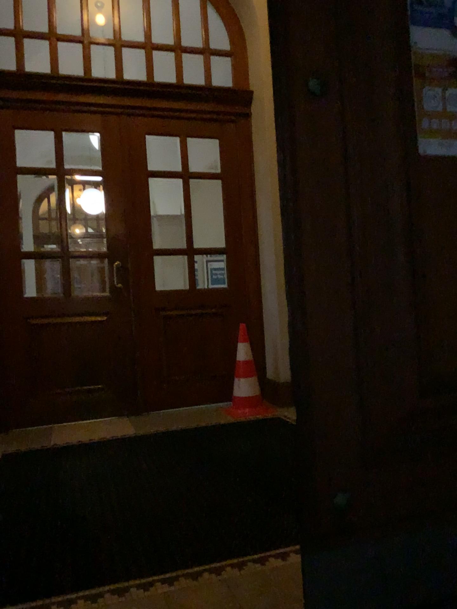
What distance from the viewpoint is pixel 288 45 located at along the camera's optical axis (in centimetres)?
131

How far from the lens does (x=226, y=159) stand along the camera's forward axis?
477cm

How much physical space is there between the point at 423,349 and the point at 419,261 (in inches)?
9.5

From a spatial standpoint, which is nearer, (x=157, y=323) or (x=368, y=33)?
(x=368, y=33)

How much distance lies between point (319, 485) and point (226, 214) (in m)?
3.72

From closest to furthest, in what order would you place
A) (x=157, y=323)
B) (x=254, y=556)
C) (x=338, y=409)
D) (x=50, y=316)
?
(x=338, y=409) < (x=254, y=556) < (x=50, y=316) < (x=157, y=323)

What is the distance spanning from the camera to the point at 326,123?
134 cm

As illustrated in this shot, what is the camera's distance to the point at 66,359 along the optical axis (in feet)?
13.9

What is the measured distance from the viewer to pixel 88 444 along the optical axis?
3443 millimetres

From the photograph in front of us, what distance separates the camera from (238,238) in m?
4.69

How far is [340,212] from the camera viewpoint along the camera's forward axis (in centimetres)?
135

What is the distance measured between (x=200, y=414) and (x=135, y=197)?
1952mm

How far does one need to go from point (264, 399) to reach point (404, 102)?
3.53m

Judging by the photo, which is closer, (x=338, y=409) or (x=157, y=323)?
(x=338, y=409)

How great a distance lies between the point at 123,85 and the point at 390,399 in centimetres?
393

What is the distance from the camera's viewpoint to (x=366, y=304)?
136 cm

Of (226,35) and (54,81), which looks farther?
(226,35)

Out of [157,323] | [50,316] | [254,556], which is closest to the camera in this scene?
[254,556]

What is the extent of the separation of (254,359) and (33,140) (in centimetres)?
272

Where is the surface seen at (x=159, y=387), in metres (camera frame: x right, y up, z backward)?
(-0.60, -0.79, -4.45)

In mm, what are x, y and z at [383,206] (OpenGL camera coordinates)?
(427, 249, -1383)

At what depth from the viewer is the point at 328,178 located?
4.40 ft

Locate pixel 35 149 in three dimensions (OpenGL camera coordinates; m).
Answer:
(-1.61, 1.24, -4.22)
